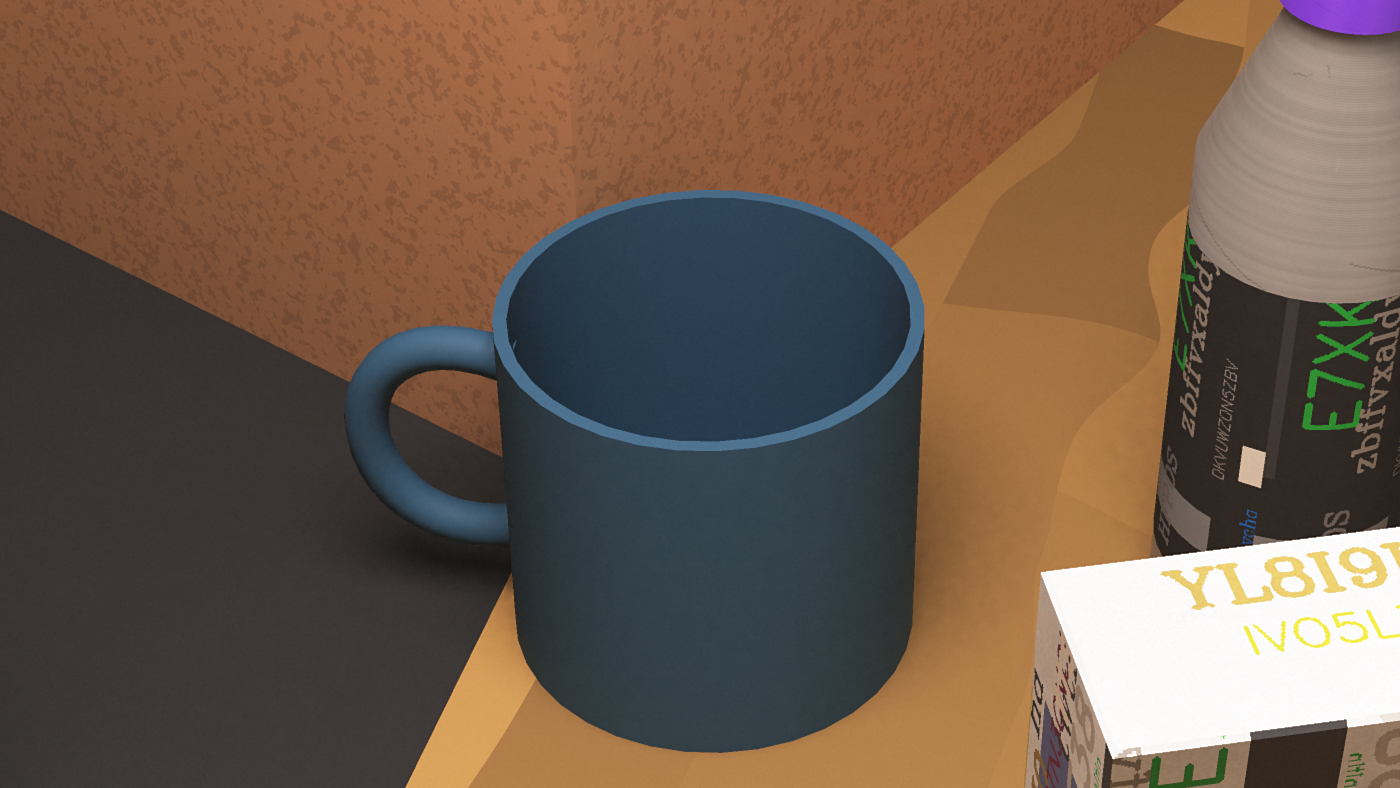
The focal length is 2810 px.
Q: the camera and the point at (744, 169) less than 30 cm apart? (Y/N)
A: N.
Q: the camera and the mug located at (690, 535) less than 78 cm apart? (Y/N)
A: Y.
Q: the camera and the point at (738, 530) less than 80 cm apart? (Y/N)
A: Y.
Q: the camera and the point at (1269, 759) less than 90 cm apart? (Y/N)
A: Y.
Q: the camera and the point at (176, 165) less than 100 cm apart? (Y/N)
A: Y.
